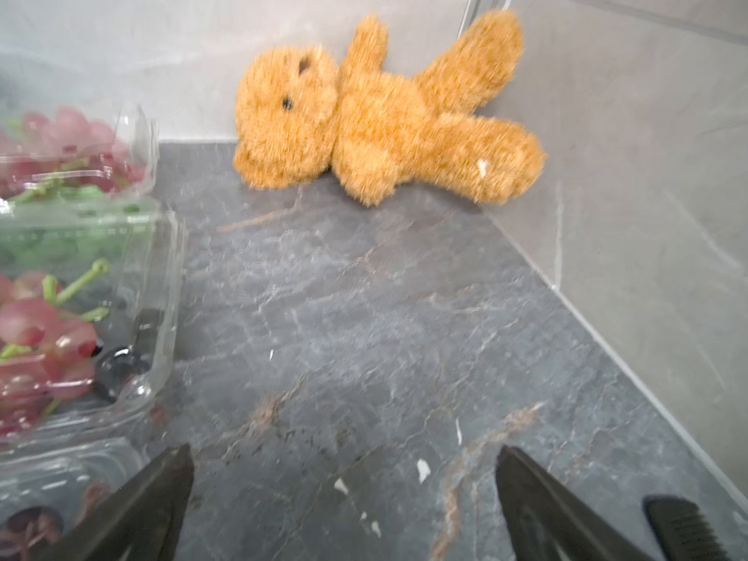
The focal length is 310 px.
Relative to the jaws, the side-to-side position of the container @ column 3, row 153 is 22.1 cm left.
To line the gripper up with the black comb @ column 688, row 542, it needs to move 18.9 cm right.
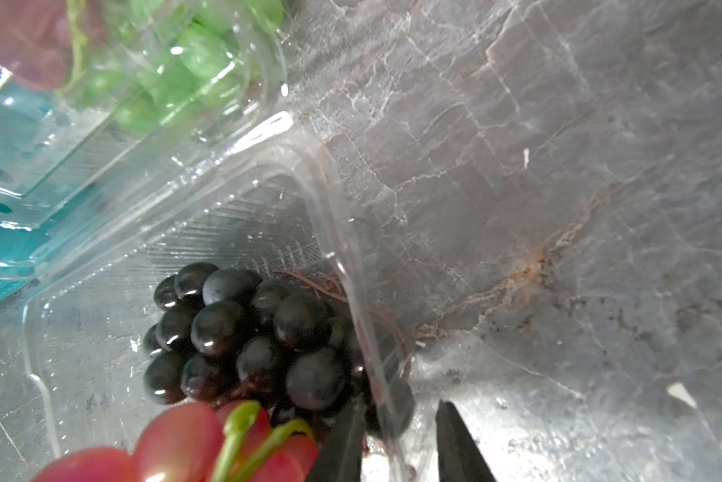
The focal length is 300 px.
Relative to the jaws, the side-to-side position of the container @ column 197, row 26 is 8.1 cm left.
